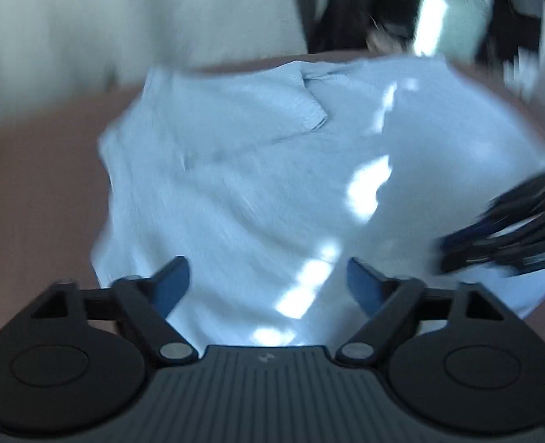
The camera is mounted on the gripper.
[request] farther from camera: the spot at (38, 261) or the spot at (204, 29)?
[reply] It's the spot at (204, 29).
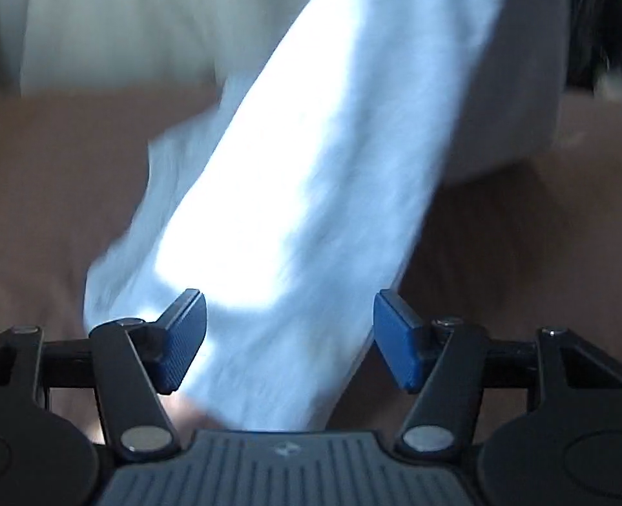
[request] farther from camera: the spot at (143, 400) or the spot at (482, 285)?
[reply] It's the spot at (482, 285).
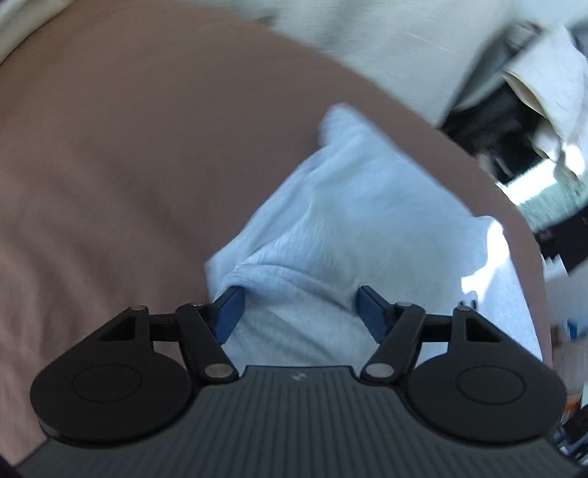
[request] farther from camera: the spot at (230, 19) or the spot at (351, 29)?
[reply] It's the spot at (351, 29).
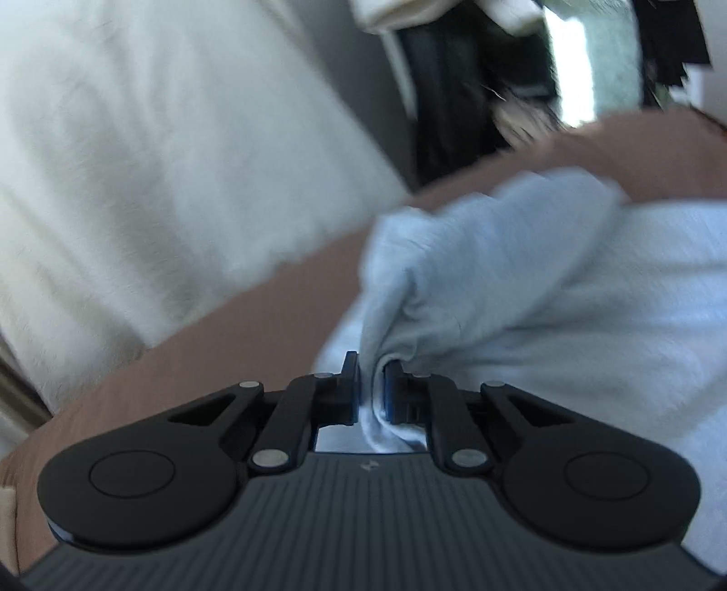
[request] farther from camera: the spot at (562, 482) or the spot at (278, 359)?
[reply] It's the spot at (278, 359).
